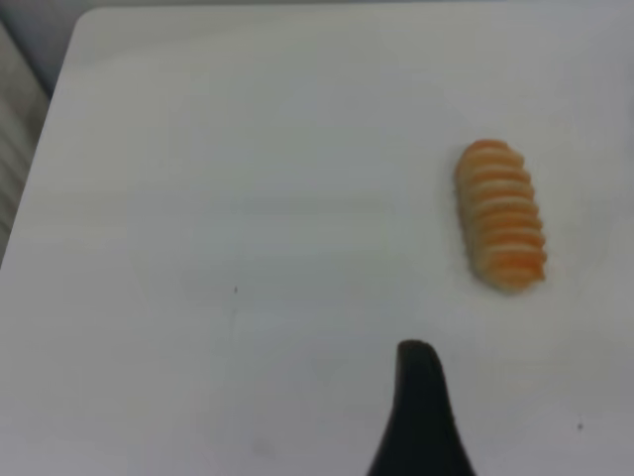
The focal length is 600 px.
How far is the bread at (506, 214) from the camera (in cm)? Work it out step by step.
Actual size ≈ 6.4 cm
Edges: (461, 223), (537, 208)
Apparent size = √((537 − 461)² + (223 − 208)²) = 77 px
Depth = focal length × actual size / apparent size = 600 × 6.4 / 77 = 49.9 cm
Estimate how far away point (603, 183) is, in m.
0.580
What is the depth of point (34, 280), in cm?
53.0
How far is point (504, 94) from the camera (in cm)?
63.6
